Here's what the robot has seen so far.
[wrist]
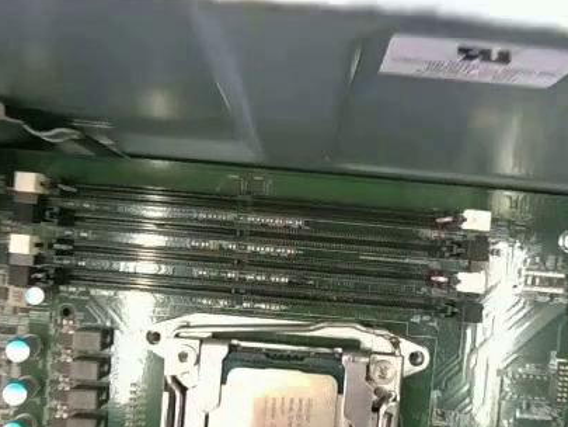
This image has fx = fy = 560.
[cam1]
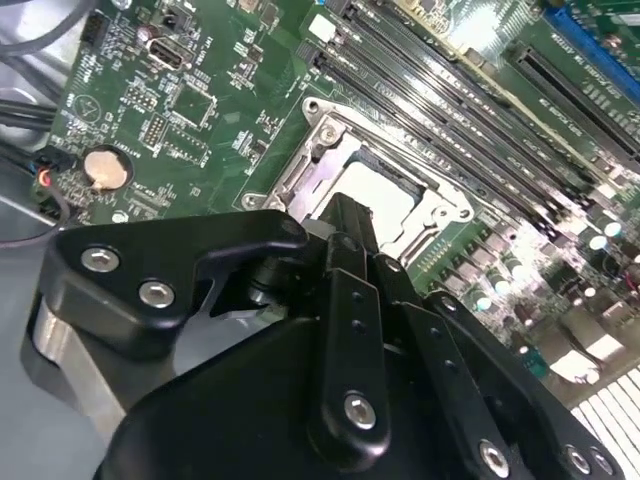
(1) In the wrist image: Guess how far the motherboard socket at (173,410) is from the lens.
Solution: 0.193 m
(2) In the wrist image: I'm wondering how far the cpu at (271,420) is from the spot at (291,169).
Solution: 0.088 m
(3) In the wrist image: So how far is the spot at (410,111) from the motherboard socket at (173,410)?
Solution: 0.134 m
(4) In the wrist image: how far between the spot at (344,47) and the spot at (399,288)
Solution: 0.123 m
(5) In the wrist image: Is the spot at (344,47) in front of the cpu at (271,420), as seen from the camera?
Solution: yes
